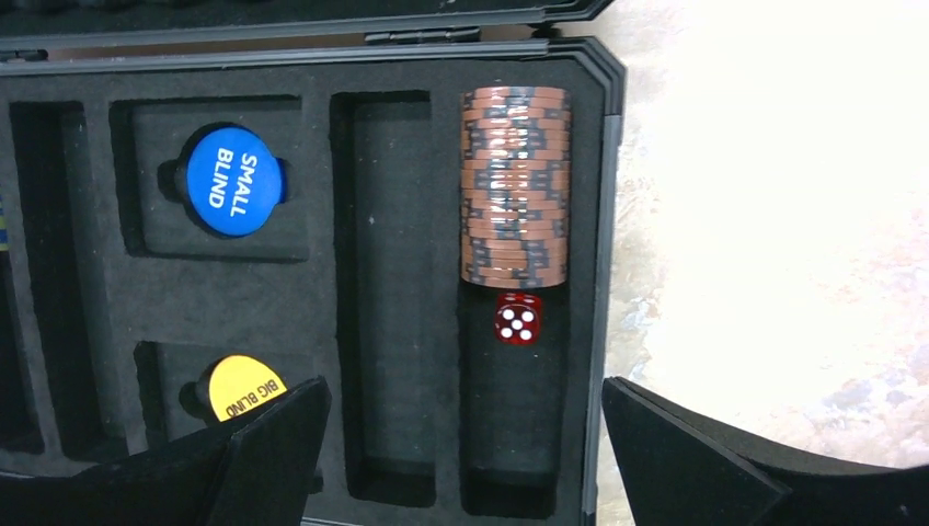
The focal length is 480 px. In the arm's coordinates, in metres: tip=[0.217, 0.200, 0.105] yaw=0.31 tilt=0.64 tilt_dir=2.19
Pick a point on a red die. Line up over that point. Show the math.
Red die: at (517, 322)
Where the gripper would land: (497, 333)
Error right in the picture ≈ 0.011 m
Error up in the picture ≈ 0.009 m
Picture right, in the arm's axes = (cos(yaw), sin(yaw)) = (cos(0.31), sin(0.31)) = (0.952, 0.305)
Picture up, in the arm's axes = (-sin(yaw), cos(yaw)) = (-0.305, 0.952)
Move = error right × picture right + error up × picture up = 0.011 × (0.952, 0.305) + 0.009 × (-0.305, 0.952) = (0.008, 0.012) m
New position = tip + move = (0.217, 0.200) + (0.008, 0.012) = (0.225, 0.212) m
Length of the move = √(0.008² + 0.012²) = 0.014 m
Lined up before the move (within 0.02 m)? 0.014 < 0.02, so yes
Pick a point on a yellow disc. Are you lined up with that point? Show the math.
Yellow disc: at (247, 384)
Where the gripper would land: (497, 333)
Error right in the picture ≈ -0.123 m
Error up in the picture ≈ -0.031 m
Picture right, in the arm's axes = (cos(yaw), sin(yaw)) = (cos(0.31), sin(0.31)) = (0.952, 0.305)
Picture up, in the arm's axes = (-sin(yaw), cos(yaw)) = (-0.305, 0.952)
Move = error right × picture right + error up × picture up = -0.123 × (0.952, 0.305) + (-0.031) × (-0.305, 0.952) = (-0.108, -0.067) m
New position = tip + move = (0.217, 0.200) + (-0.108, -0.067) = (0.109, 0.133) m
Length of the move = √((-0.108)² + (-0.067)²) = 0.127 m
Lined up (within 0.02 m)? 0.127 ≥ 0.02, so no
